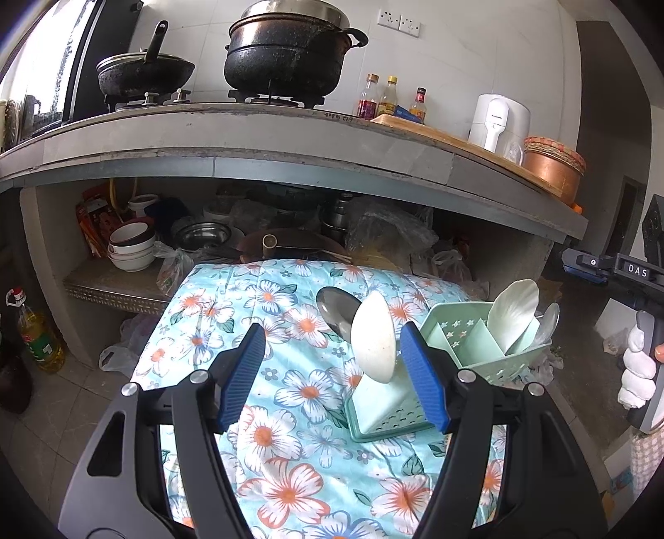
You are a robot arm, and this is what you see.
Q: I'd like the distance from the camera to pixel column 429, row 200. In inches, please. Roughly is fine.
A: 17 inches
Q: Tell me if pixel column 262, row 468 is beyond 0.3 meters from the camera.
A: No
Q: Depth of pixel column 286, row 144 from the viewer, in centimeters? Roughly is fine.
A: 32 centimeters
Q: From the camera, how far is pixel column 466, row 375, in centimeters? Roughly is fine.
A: 7 centimeters
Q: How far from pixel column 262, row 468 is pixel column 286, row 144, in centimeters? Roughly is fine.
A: 37 centimeters
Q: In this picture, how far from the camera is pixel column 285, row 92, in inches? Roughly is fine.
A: 17 inches
